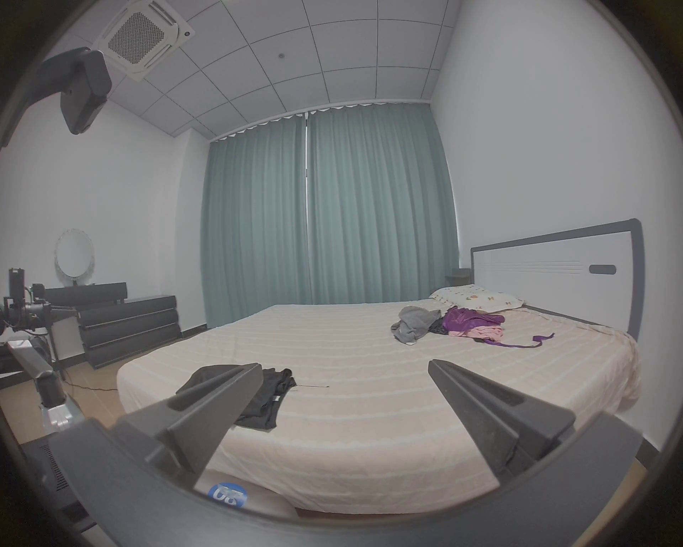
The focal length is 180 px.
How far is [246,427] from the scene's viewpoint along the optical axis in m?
0.303

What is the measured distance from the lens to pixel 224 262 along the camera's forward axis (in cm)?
218.5

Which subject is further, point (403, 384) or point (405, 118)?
point (405, 118)

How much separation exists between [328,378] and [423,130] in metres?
2.680

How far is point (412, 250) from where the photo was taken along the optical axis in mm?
1892

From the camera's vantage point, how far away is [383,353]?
2.143 ft

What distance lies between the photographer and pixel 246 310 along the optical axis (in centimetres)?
214.7

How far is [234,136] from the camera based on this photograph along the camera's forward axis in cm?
214.6

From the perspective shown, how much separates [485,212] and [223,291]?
3.025m

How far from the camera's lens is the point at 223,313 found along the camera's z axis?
2.204 m

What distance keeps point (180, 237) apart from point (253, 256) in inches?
41.50

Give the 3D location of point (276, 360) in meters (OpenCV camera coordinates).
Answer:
(-0.239, 0.323, 0.629)

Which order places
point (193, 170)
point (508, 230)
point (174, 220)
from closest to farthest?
point (508, 230) < point (174, 220) < point (193, 170)

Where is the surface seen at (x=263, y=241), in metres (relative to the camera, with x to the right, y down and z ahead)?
(-0.932, -0.381, 2.089)

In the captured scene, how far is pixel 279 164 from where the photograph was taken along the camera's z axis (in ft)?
6.711

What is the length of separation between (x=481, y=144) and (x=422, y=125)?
106.7cm

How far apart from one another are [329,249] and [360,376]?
5.248 ft

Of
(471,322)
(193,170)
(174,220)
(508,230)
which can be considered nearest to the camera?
(471,322)

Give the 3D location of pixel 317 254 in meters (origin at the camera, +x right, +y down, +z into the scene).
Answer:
(-0.260, -0.210, 2.015)

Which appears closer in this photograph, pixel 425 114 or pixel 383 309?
pixel 383 309

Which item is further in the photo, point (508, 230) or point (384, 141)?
point (384, 141)

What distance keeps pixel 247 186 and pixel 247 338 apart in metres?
2.069

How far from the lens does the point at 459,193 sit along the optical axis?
1662mm
